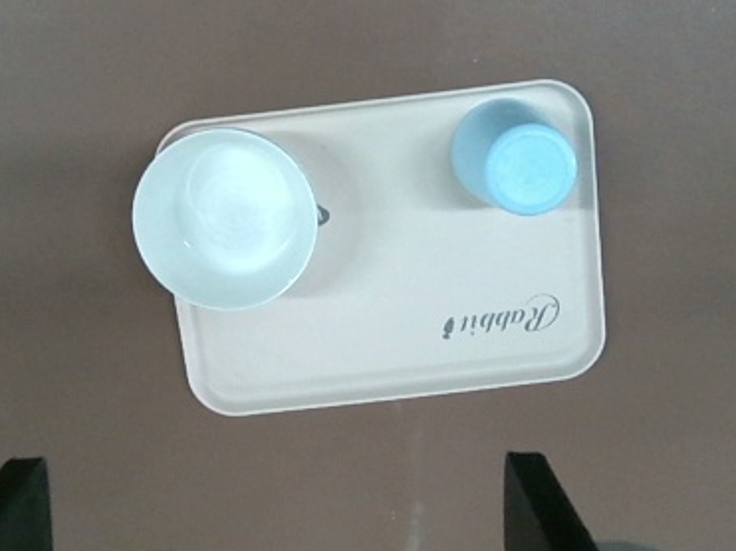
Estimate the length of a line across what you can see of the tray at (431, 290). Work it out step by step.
Actual span ≈ 22.1 cm
Edge pixels: (371, 101), (404, 397)
Apparent span = √((404 − 371)² + (397 − 101)²) = 298 px
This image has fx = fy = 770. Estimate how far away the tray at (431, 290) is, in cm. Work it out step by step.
Depth = focal length × actual span / apparent span = 770 × 22.1 / 298 = 57.1 cm
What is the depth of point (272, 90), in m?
0.54
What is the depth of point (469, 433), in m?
0.58
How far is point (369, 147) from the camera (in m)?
0.54
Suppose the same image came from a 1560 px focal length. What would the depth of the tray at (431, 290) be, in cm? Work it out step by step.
Depth = focal length × actual span / apparent span = 1560 × 22.1 / 298 = 115.7 cm
